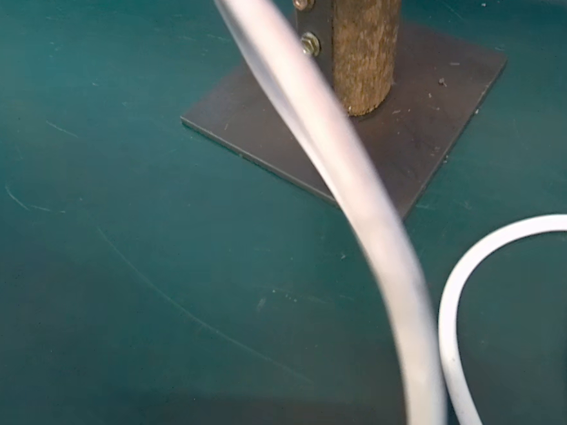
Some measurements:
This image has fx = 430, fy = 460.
What's the camera depth reading for point 566,28? Use cm.
27.6
What's the camera depth reading for point 358,62? Use cm.
22.3
What's the camera depth reading for point 228,178? Use cm.
24.1
What's the camera depth reading for point 291,409? Use cm.
16.7
What's the camera depth reading for point 500,35? Use cm.
27.9
What's the camera depth reading for point 93,375? Use cm.
18.7
